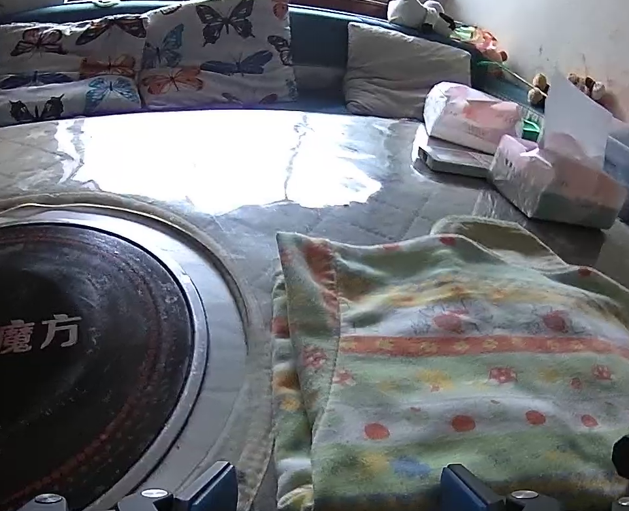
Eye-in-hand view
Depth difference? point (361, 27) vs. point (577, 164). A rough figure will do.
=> Around 150 cm, I think.
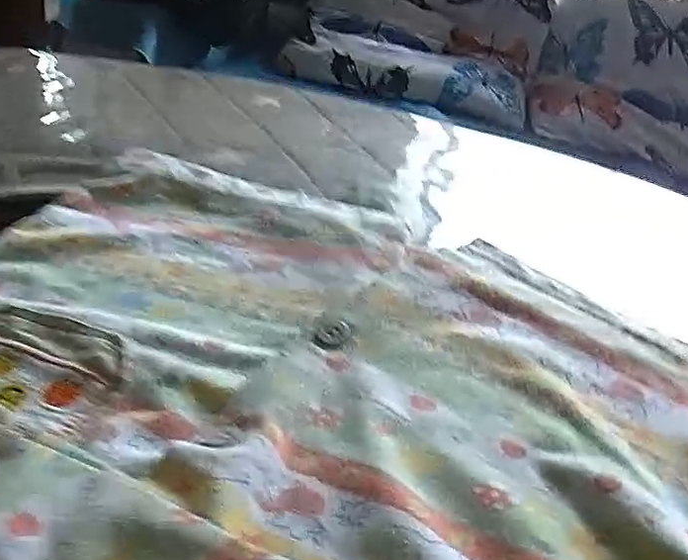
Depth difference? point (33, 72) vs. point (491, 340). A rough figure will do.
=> Around 26 cm, I think.
